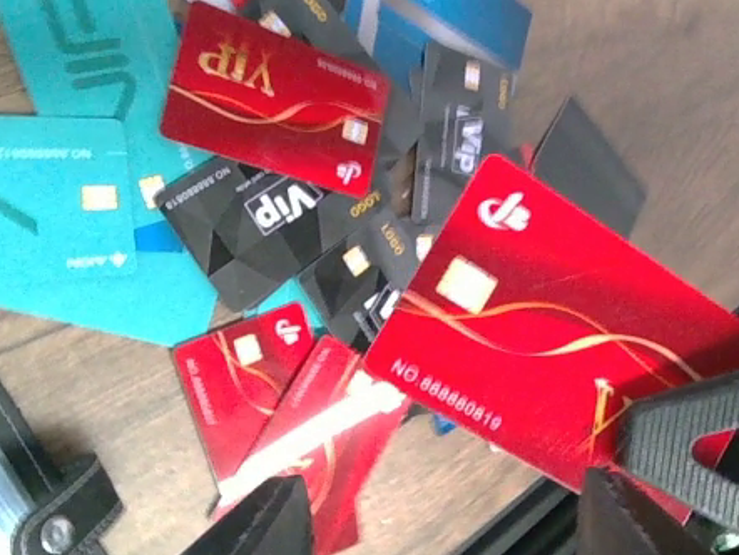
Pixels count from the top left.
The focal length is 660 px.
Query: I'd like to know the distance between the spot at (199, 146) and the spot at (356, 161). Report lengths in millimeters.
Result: 64 millimeters
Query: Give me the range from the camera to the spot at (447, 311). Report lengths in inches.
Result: 5.5 inches
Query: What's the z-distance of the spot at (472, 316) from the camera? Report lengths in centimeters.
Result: 14.0 centimeters
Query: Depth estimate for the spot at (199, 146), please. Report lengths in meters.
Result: 0.252 meters
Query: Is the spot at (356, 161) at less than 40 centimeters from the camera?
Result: Yes
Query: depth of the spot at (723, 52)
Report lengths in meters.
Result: 0.427 meters
